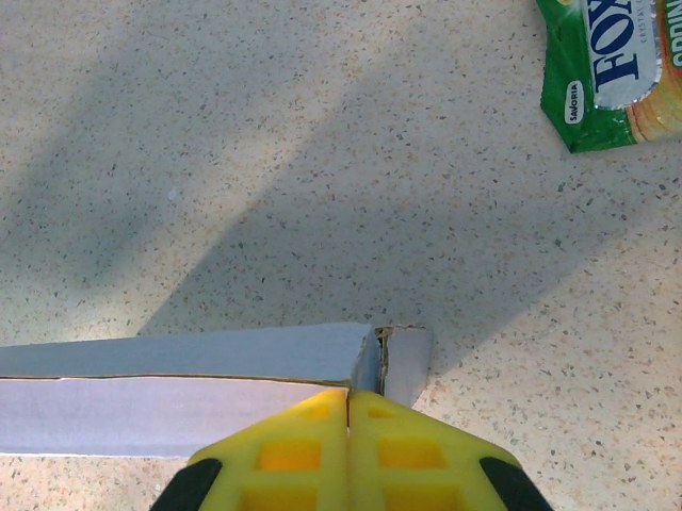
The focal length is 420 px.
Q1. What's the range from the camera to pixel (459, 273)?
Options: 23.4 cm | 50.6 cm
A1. 23.4 cm

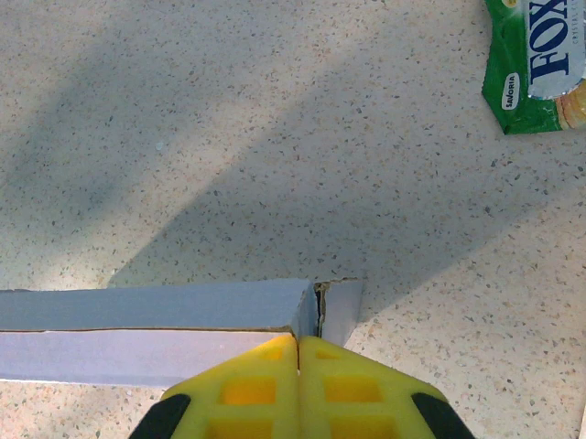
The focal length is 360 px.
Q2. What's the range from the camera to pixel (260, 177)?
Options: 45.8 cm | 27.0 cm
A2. 27.0 cm

